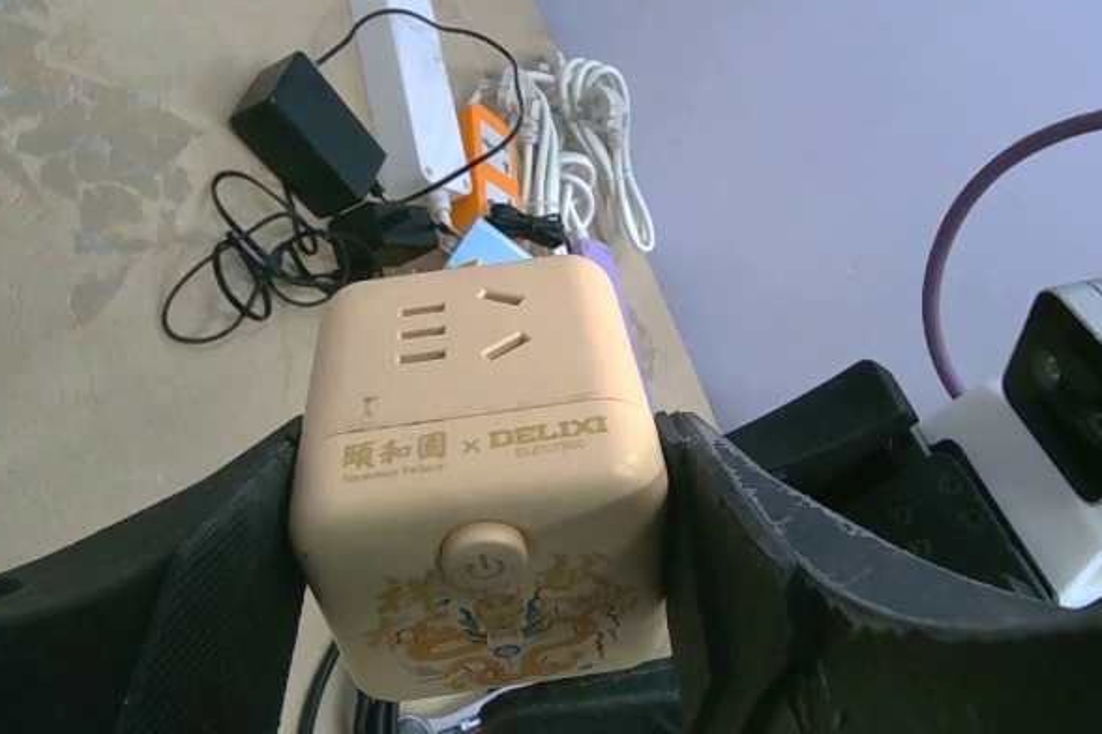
estimated depth of the beige cube socket at 478,397 - 11.1 centimetres
width of the beige cube socket at 478,397 - 4.8 centimetres
